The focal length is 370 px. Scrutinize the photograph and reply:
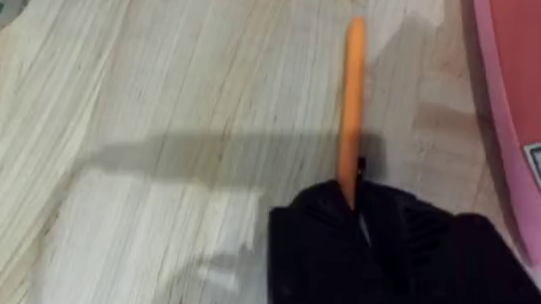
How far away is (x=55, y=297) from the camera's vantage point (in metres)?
0.200

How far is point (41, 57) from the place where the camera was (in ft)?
0.707

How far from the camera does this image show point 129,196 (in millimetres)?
208

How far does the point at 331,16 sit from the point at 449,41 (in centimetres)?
7.2

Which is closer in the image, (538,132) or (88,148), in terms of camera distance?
(538,132)

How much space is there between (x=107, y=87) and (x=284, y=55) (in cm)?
10.6

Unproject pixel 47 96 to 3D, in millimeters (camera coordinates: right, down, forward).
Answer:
(-130, -32, 213)

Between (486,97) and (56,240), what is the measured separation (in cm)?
26.3

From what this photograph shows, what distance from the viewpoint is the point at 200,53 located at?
0.219 meters

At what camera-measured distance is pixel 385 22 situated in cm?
22.4

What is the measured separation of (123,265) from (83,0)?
6.22 inches

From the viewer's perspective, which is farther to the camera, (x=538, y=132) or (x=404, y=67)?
(x=404, y=67)

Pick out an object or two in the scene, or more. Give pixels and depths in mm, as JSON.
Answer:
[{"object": "orange pen", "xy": [351, 100], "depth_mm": 211}]

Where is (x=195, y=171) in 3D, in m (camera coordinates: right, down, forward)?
(-0.044, 0.011, 0.211)

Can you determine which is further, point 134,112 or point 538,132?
point 134,112

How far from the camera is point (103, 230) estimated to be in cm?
20.5

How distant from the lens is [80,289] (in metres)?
0.201

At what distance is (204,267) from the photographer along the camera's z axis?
20.4 cm
